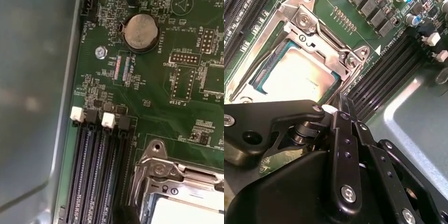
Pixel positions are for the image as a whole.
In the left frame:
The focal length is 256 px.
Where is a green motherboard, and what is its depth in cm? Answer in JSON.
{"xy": [221, 113], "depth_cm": 14.5}
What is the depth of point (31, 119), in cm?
14.0
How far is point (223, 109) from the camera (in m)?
0.145
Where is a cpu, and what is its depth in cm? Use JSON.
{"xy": [191, 222], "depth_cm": 14.9}
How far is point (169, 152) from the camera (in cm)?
15.7
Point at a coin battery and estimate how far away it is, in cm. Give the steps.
Position in the image: (140, 31)
Edge pixels: (130, 17), (152, 49)
Size in pixels = sqrt((152 - 130)^2 + (49 - 17)^2) = 39 px
Physical size: about 2.3 cm
Depth = focal length * physical size / size in pixels = 256 * 2.3 / 39 = 15.1 cm
